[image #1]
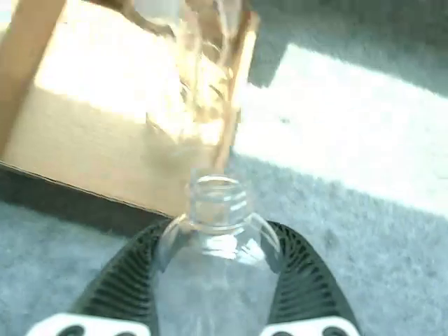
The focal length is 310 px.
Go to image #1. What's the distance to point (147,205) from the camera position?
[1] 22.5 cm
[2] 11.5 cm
[1]
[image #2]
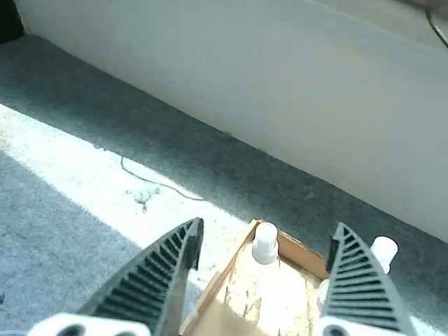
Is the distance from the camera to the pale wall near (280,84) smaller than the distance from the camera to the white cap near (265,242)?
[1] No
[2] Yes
[1]
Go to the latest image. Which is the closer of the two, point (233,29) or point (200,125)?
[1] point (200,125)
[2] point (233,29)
[2]
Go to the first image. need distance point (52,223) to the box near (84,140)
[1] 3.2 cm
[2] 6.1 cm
[2]
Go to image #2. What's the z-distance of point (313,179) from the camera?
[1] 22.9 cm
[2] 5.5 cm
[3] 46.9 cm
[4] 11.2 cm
[3]
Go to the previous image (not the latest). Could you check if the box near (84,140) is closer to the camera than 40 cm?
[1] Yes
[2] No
[1]
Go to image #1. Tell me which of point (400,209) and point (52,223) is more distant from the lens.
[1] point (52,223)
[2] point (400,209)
[2]
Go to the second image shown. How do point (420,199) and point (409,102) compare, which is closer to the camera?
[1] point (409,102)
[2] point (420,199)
[1]
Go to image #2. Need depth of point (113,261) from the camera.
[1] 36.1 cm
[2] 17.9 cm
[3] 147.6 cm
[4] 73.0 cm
[1]
